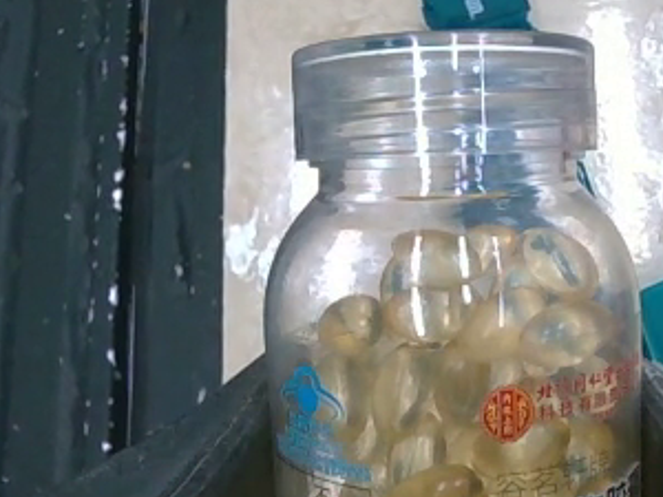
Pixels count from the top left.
**Depth of pixel (219,411) from the viewer? Answer in meters. Round it. Number only.**
0.11

**camera to pixel (571,361) distance pls
Answer in meters. Round it. Number only.**
0.10

**Say whether pixel (319,32) is located less than 0.3 m from the camera that shot this.**
no

